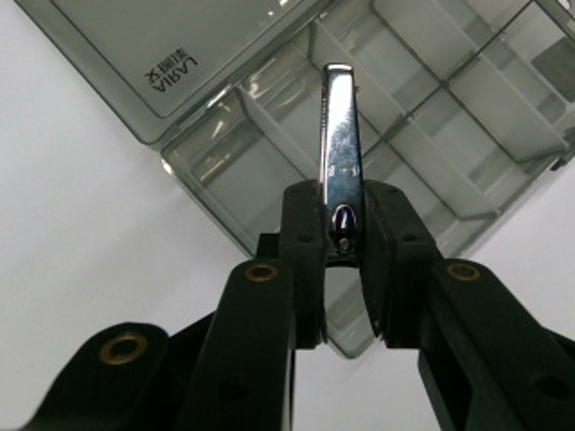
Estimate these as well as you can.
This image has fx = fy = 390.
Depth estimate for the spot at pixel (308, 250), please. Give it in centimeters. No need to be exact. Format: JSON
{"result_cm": 8}
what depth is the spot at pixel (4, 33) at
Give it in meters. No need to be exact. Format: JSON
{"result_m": 0.23}
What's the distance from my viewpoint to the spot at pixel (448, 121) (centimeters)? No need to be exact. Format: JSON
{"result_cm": 22}
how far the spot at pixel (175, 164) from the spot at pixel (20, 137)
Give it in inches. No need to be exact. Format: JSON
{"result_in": 4}
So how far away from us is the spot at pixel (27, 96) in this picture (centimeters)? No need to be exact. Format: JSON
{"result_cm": 22}
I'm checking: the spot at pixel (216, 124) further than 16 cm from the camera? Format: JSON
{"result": true}
